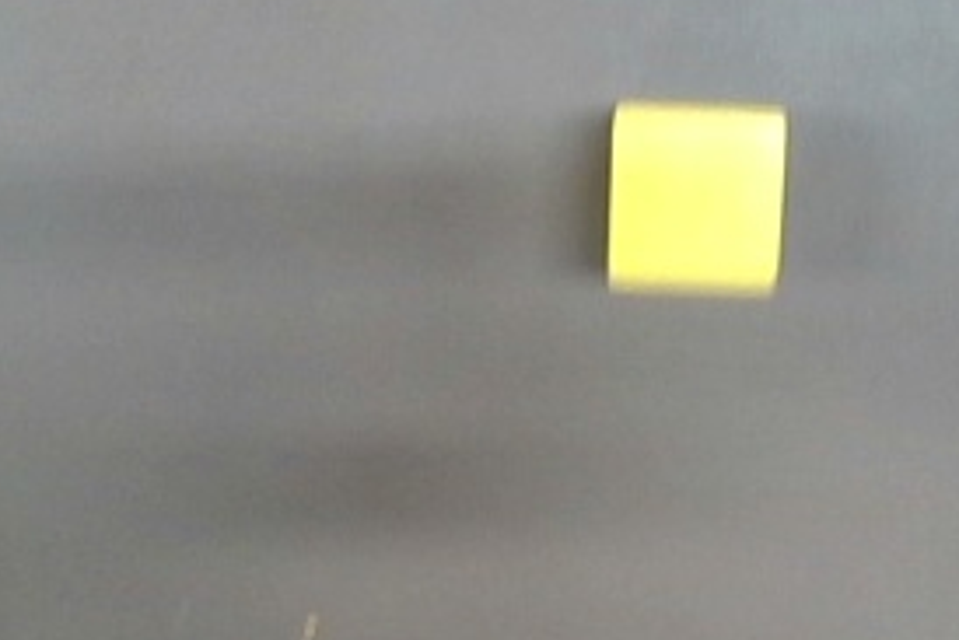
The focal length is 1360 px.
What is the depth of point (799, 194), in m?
0.43
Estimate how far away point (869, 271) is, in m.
0.43
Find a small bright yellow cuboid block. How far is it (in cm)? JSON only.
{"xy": [694, 166], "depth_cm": 38.5}
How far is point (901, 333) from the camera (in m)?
0.44
